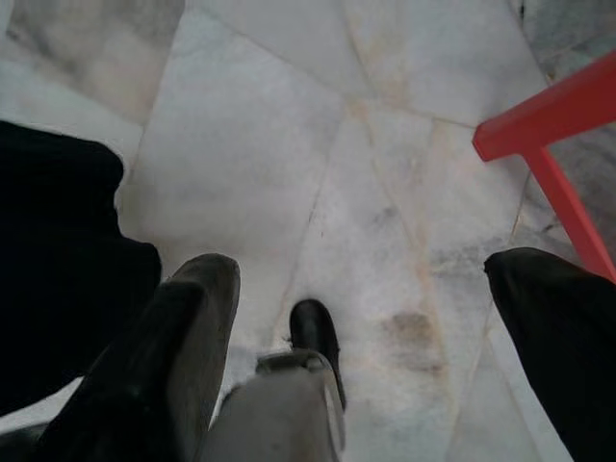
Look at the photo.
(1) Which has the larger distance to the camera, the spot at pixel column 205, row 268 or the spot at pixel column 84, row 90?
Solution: spot at pixel column 84, row 90
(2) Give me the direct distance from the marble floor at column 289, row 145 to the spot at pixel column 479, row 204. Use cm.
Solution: 32.6
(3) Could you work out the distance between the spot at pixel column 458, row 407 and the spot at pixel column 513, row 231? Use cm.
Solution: 30.2
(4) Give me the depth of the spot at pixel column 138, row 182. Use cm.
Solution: 66.7
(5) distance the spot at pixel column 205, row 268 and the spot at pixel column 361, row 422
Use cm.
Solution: 66.0
